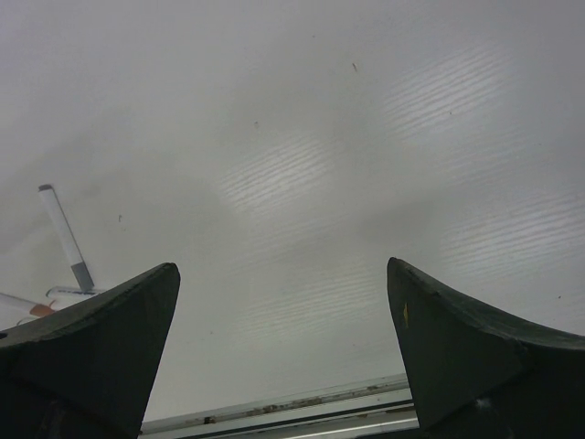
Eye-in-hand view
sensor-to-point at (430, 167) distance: 267 millimeters
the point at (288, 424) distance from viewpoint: 349 millimeters
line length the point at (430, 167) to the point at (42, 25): 391 millimeters
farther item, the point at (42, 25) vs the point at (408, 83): the point at (42, 25)
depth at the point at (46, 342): 71 millimeters
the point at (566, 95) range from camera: 235 millimeters
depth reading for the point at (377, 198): 282 millimeters
